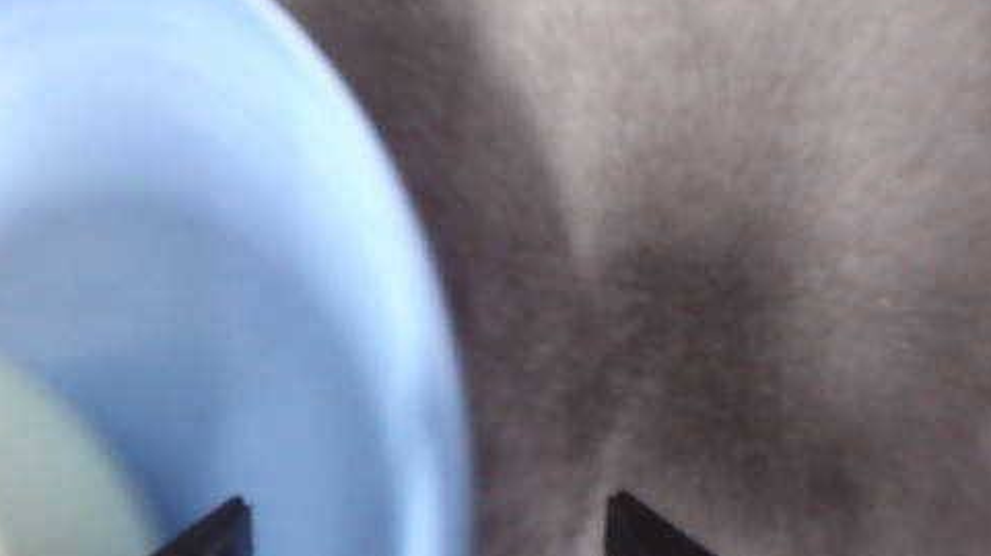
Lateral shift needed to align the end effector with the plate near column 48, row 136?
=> Left by 7.7 centimeters
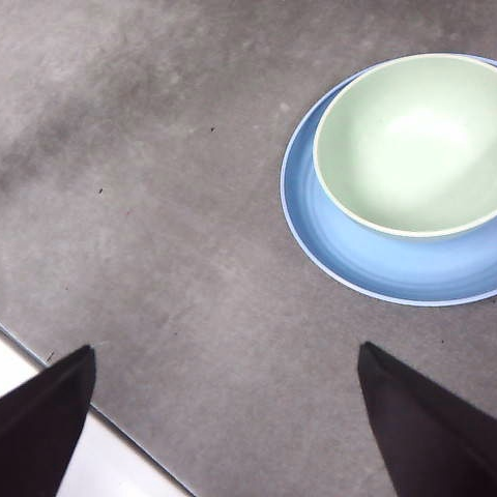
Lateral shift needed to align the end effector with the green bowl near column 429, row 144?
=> Right by 15.4 centimeters
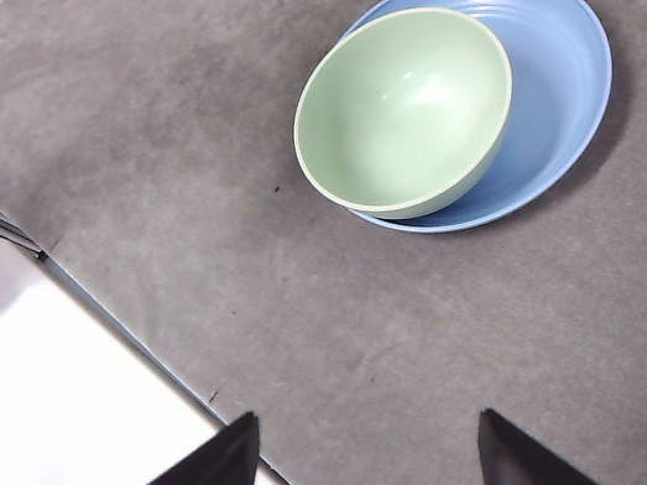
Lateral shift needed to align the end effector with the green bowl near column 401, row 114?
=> Right by 2.4 centimeters
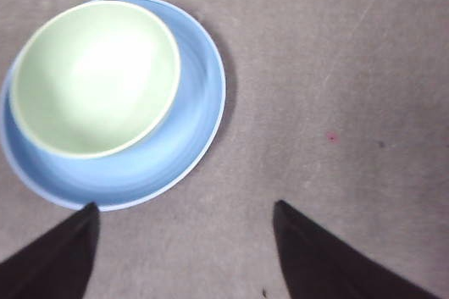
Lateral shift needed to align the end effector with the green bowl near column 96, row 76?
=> Left by 8.6 centimeters
